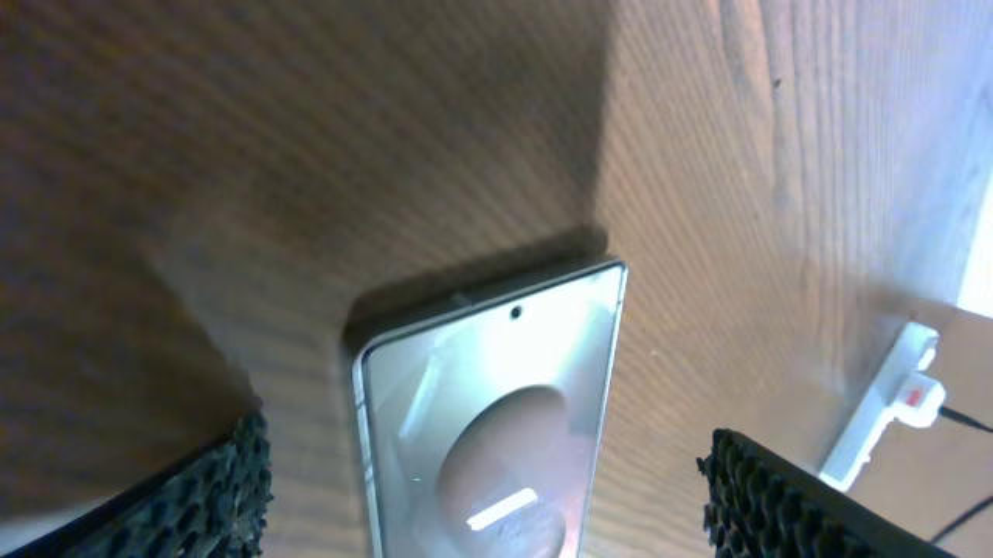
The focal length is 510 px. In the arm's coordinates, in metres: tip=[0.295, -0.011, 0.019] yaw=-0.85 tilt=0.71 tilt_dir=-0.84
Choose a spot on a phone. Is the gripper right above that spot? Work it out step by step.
Phone: at (481, 374)
Spot straight below the gripper: (421, 391)
Gap right in the picture ≈ 0.016 m
Gap up in the picture ≈ -0.002 m
Picture right, in the arm's axes = (cos(yaw), sin(yaw)) = (cos(-0.85), sin(-0.85)) = (0.660, -0.751)
Picture up, in the arm's axes = (-sin(yaw), cos(yaw)) = (0.751, 0.660)
Move = gap right * picture right + gap up * picture up = 0.016 * (0.660, -0.751) + (-0.002) * (0.751, 0.660) = (0.009, -0.013) m
Target = tip + move = (0.295, -0.011) + (0.009, -0.013) = (0.304, -0.024) m
Length of the move = sqrt(0.009^2 + (-0.013)^2) = 0.016 m
Lined up (within 0.02 m)? 0.016 < 0.02, so yes
